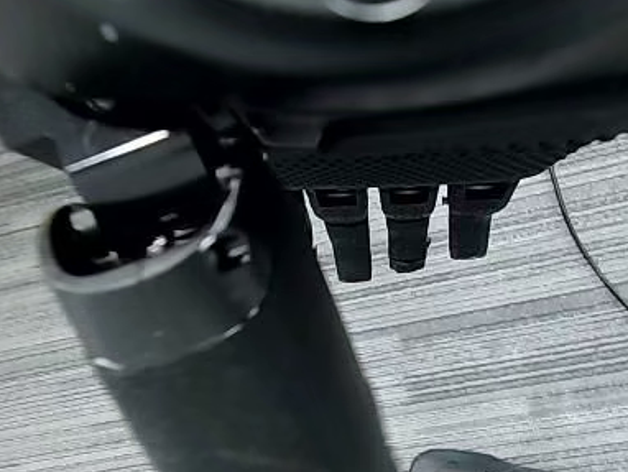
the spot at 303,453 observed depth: 7.7 cm.
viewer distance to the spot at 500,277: 57.5 cm.
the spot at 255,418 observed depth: 7.2 cm.
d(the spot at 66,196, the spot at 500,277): 64.6 cm.
